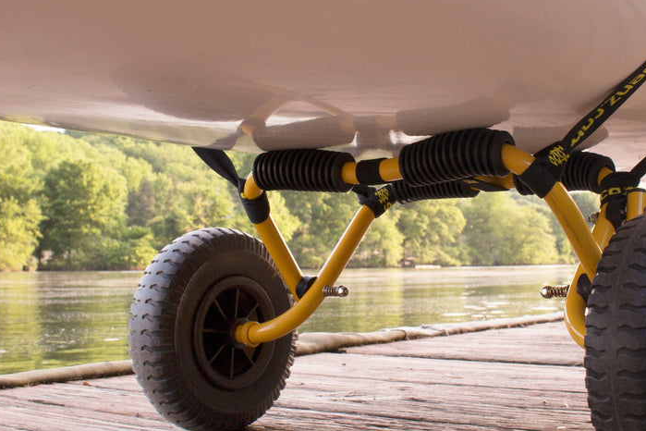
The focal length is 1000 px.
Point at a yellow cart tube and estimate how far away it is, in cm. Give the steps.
Pixel: (313, 292)
Endpoints: (255, 345), (373, 212)
Size in pixels = √((373 - 255)² + (345 - 212)²) = 178 px
Physical size ≈ 19.2 cm
Distance from the camera = focal length × physical size / size in pixels = 1000 × 19.2 / 178 = 107.9 cm
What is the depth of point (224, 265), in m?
1.096
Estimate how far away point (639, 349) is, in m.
0.792
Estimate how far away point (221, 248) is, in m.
1.097
